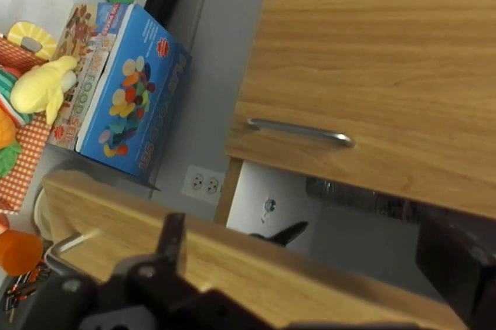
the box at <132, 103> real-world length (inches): 10.9
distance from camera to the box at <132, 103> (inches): 30.9
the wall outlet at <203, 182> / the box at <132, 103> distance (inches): 9.1
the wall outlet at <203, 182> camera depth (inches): 35.9
